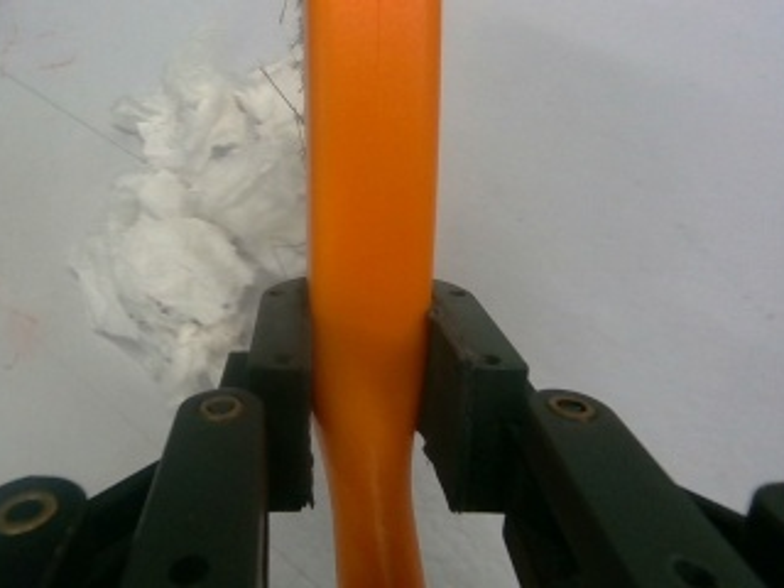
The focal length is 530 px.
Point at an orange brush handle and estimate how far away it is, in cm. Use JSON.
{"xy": [371, 37], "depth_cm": 8.1}
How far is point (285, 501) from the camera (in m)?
0.078
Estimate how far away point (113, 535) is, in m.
0.063
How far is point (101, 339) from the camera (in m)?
0.222
